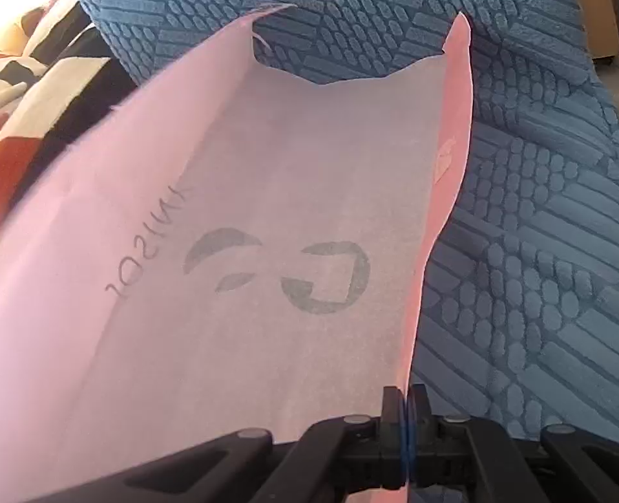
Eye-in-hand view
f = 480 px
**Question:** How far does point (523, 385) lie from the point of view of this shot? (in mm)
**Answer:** 177 millimeters, roughly.

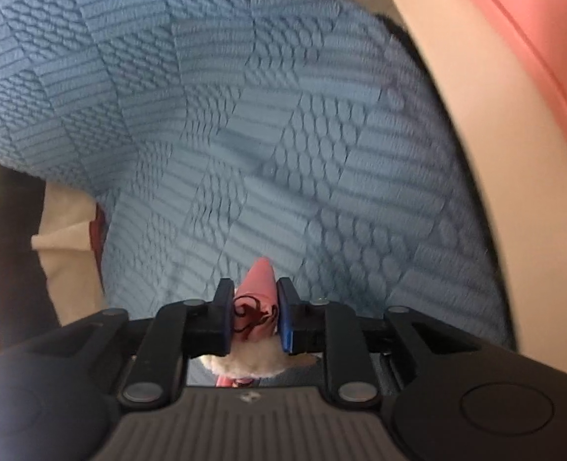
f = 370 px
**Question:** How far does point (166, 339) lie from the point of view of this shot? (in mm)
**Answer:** 76 millimeters, roughly.

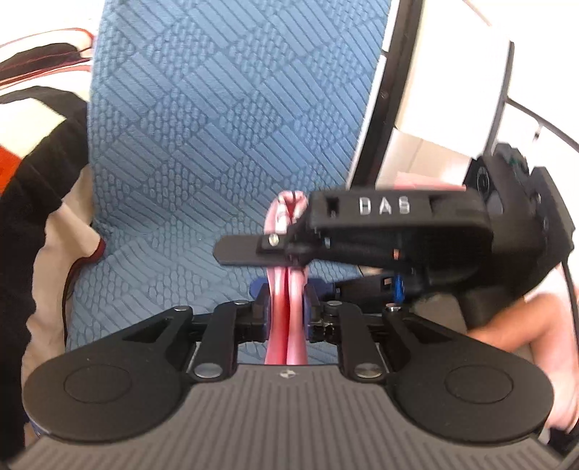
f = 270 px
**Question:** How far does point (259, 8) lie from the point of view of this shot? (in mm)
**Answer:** 220 millimeters, roughly.

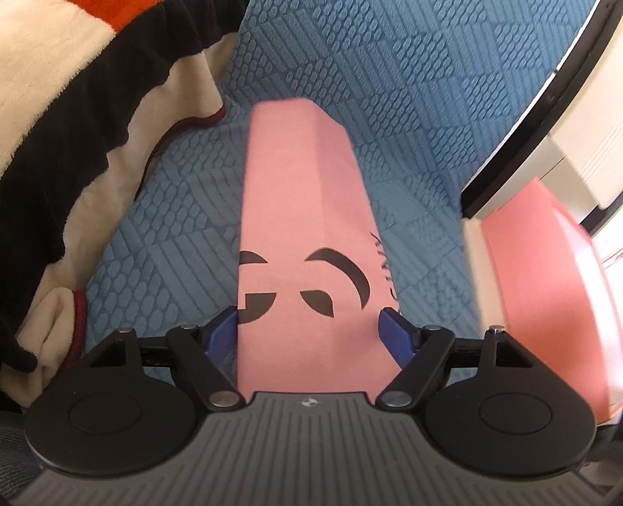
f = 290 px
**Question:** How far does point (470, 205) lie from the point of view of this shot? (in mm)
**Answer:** 382 millimeters, roughly.

